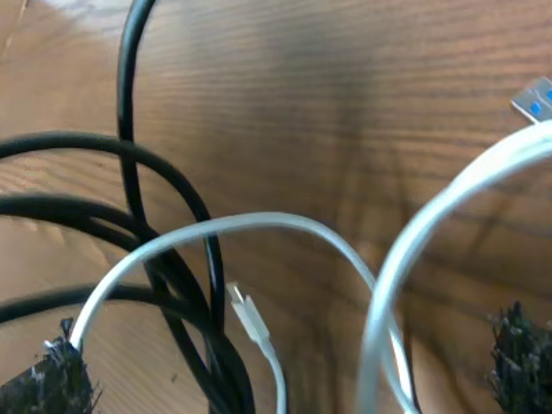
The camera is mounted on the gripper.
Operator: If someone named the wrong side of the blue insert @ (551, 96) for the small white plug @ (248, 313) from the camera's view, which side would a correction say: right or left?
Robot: left
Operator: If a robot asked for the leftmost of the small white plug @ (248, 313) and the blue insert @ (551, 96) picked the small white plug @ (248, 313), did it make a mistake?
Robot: no
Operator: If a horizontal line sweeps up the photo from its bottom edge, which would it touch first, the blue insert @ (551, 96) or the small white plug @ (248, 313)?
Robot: the small white plug
